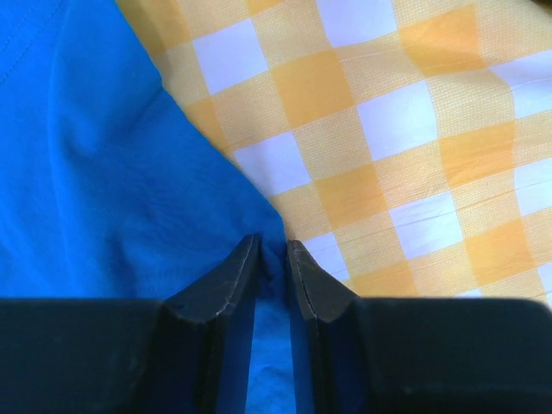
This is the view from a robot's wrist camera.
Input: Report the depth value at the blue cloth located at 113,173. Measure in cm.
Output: The blue cloth located at 113,173 sits about 13.5 cm away.
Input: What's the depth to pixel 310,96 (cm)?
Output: It's 13.4 cm away.
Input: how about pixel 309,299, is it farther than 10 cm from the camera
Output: No.
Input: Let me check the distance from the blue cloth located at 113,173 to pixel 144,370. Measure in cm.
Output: Best guess: 11.8 cm.
